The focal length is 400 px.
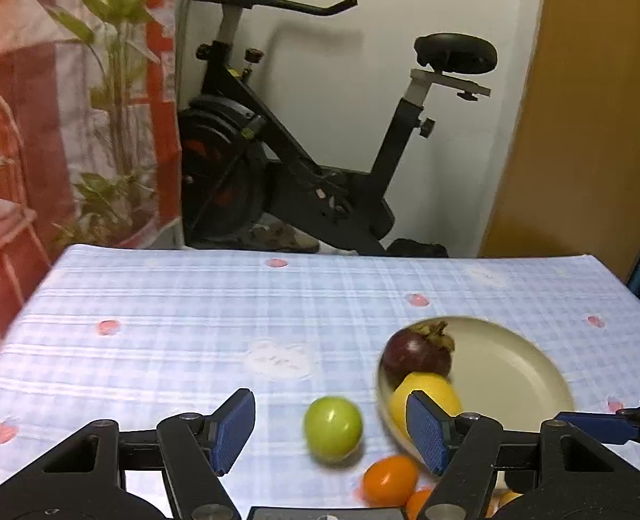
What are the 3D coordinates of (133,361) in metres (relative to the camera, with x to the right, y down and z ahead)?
(-0.179, 0.093, 0.340)

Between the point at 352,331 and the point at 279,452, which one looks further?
the point at 352,331

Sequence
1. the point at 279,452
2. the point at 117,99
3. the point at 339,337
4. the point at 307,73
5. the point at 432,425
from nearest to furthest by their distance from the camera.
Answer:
the point at 432,425
the point at 279,452
the point at 339,337
the point at 117,99
the point at 307,73

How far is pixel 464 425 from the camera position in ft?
0.33

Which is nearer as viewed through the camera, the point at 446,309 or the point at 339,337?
the point at 339,337

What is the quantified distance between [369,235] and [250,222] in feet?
1.28

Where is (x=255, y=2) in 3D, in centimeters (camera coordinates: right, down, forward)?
(-14.7, -58.6, 74.8)

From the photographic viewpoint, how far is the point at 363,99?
1.25 meters

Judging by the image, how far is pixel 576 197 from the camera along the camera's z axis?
1.948 ft

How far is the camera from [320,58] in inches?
48.01

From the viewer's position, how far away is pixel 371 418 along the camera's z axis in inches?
12.22

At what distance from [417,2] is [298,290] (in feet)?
3.50

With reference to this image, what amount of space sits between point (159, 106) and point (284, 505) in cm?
103.8

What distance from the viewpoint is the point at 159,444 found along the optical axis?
0.09 meters

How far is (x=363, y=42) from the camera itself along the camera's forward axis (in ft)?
3.76

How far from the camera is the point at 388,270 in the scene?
506mm

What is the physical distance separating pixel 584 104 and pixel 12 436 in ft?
2.83

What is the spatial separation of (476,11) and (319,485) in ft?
4.21

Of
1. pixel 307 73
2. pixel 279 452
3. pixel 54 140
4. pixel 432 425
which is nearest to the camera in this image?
pixel 432 425

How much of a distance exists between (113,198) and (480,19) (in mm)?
1175

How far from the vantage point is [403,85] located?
118.0 cm

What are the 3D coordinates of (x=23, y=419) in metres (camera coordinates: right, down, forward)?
(-0.271, 0.134, 0.261)

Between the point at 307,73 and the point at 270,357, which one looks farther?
the point at 307,73
